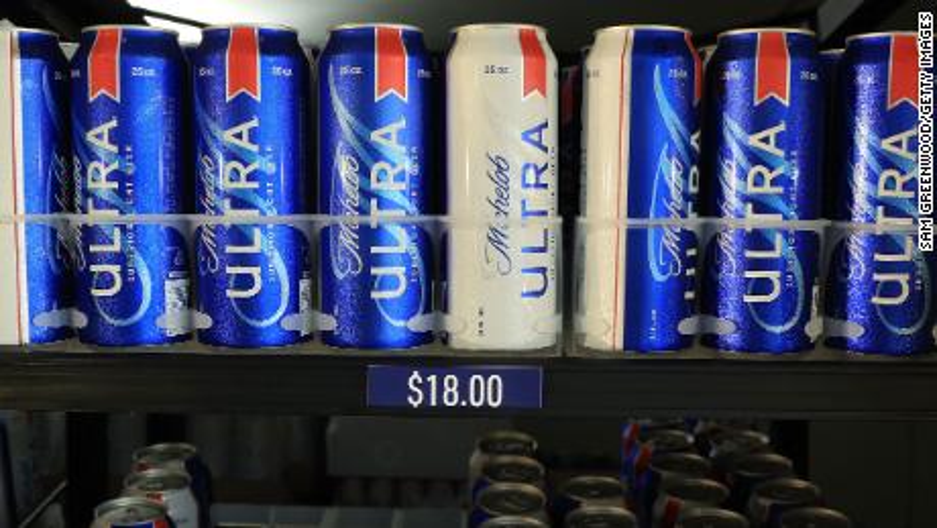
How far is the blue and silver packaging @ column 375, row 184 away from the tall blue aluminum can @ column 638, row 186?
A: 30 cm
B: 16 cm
B
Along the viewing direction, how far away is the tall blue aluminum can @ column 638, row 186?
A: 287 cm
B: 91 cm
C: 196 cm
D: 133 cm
B
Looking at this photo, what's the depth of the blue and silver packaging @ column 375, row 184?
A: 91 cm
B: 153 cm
A
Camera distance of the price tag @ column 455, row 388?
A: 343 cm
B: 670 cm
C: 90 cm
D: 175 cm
C
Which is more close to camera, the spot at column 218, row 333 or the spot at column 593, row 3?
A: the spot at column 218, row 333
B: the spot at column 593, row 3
A
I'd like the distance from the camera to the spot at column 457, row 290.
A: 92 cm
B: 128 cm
A
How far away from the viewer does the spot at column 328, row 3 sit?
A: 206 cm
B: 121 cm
B
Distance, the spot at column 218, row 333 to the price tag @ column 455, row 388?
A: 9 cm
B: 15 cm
B
